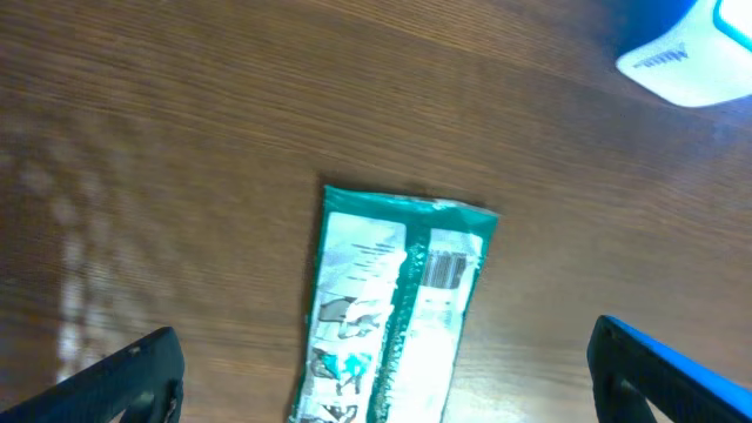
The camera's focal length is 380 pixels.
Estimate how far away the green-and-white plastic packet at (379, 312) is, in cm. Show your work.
Actual span ≈ 12.7 cm
Endpoints: (313, 302), (461, 326)
Apparent span = √((461 - 313)² + (326 - 302)²) = 150 px
Distance = focal length · actual span / apparent span = 380 · 12.7 / 150 = 32.2 cm
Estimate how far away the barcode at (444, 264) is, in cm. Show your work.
Actual span ≈ 3.1 cm
Endpoints: (441, 288), (447, 251)
Apparent span = √((447 - 441)² + (288 - 251)²) = 37 px
Distance = focal length · actual span / apparent span = 380 · 3.1 / 37 = 31.8 cm
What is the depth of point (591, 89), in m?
0.316
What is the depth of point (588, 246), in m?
0.342
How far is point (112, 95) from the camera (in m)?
0.264
